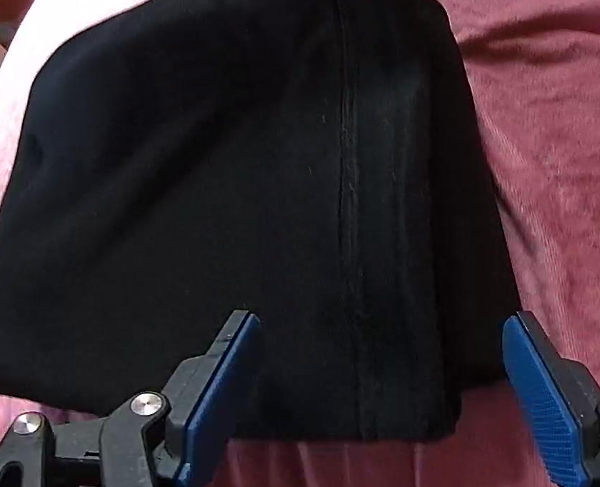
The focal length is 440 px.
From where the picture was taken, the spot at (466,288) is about 14cm away.
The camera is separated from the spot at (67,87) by 22cm.
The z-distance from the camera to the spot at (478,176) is 15cm.
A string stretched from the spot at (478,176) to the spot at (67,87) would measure 23cm.
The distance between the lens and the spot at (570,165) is 17cm.
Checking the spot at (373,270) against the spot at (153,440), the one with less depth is the spot at (153,440).
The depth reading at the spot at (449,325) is 14cm.
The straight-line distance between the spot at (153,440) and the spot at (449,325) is 10cm.
